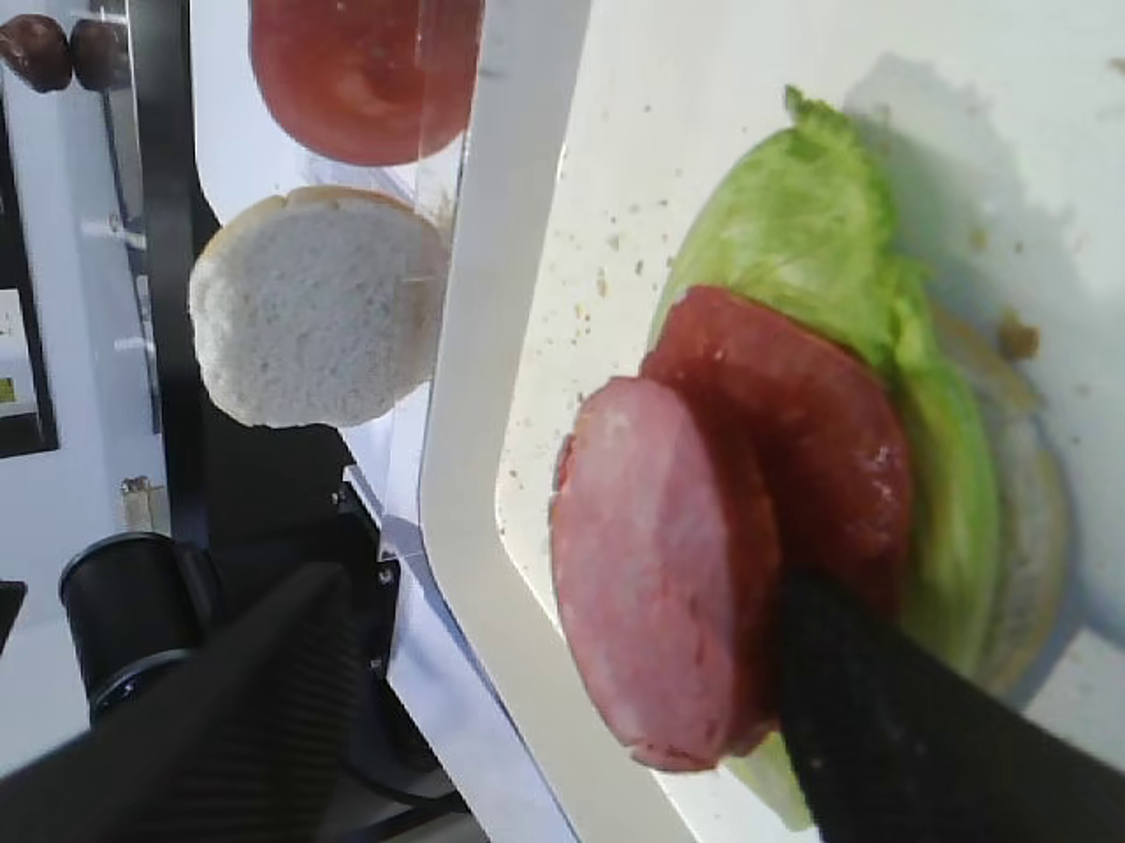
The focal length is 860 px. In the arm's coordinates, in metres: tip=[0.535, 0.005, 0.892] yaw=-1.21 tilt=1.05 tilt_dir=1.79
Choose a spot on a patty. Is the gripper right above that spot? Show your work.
Patty: at (658, 561)
Spot straight below the gripper: (625, 555)
Offset right in the picture ≈ 0.007 m
Offset up in the picture ≈ 0.002 m
Picture right, in the arm's axes = (cos(yaw), sin(yaw)) = (cos(-1.21), sin(-1.21)) = (0.353, -0.936)
Picture up, in the arm's axes = (-sin(yaw), cos(yaw)) = (0.936, 0.353)
Move = offset right * picture right + offset up * picture up = 0.007 * (0.353, -0.936) + 0.002 * (0.936, 0.353) = (0.004, -0.006) m
Goal = tip + move = (0.535, 0.005) + (0.004, -0.006) = (0.539, -0.001) m
Distance to move = sqrt(0.004^2 + (-0.006)^2) = 0.007 m
Lined up (within 0.02 m)? 0.007 < 0.02, so yes
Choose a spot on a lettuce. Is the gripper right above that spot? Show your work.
Lettuce: at (828, 229)
Spot straight below the gripper: (625, 555)
Offset right in the picture ≈ 0.000 m
Offset up in the picture ≈ 0.047 m
Picture right, in the arm's axes = (cos(yaw), sin(yaw)) = (cos(-1.21), sin(-1.21)) = (0.353, -0.936)
Picture up, in the arm's axes = (-sin(yaw), cos(yaw)) = (0.936, 0.353)
Move = offset right * picture right + offset up * picture up = 0.000 * (0.353, -0.936) + 0.047 * (0.936, 0.353) = (0.044, 0.017) m
Goal = tip + move = (0.535, 0.005) + (0.044, 0.017) = (0.579, 0.022) m
Distance to move = sqrt(0.044^2 + 0.017^2) = 0.047 m
Lined up (within 0.02 m)? 0.047 >= 0.02, so no
